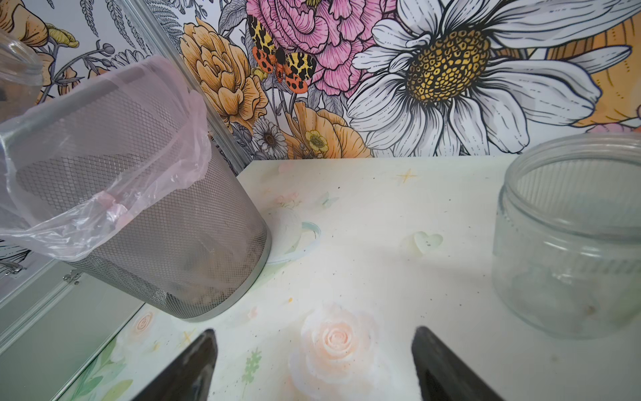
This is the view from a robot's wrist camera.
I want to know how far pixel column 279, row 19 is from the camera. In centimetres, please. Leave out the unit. 38.6
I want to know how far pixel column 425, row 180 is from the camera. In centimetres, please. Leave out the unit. 36.0
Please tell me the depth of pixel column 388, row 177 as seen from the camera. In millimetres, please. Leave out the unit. 402
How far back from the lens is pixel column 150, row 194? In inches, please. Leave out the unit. 8.4
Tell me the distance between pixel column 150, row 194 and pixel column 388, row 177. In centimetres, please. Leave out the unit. 34.7
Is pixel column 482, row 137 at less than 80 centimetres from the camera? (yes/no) Yes.
